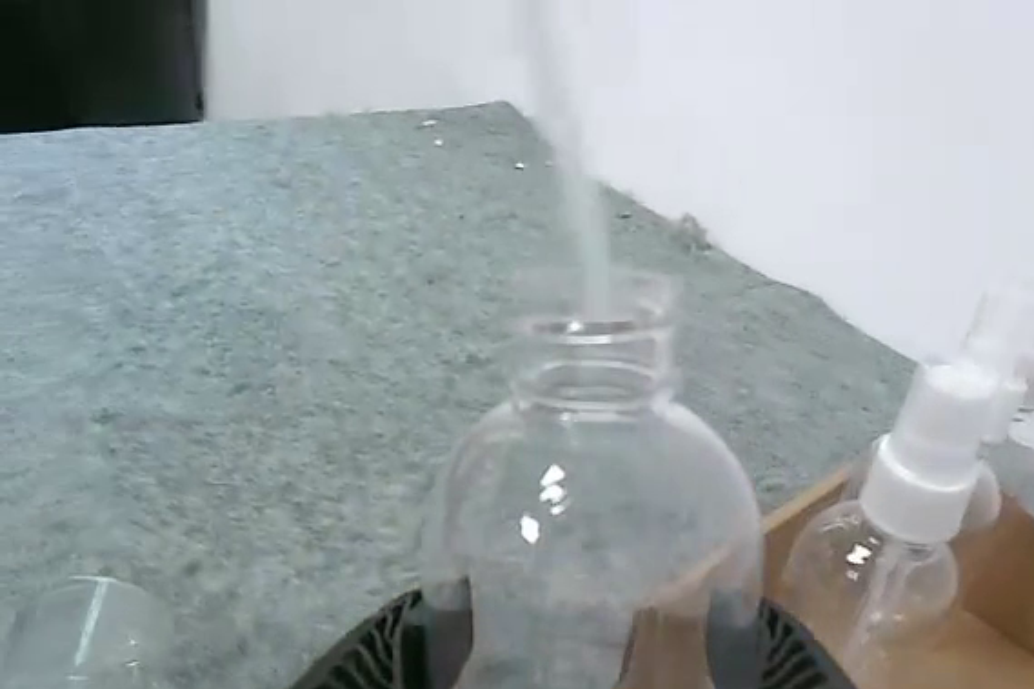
Moving the grey felt horizontally to reach the white cap @ [922, 473]: right or left?
Answer: right
Which way in the image, up or down, should the robot move the grey felt to put it at the white cap @ [922, 473]?
Answer: down
Depth relative to the camera, the white cap @ [922, 473] vs the grey felt: closer or farther?
Answer: closer
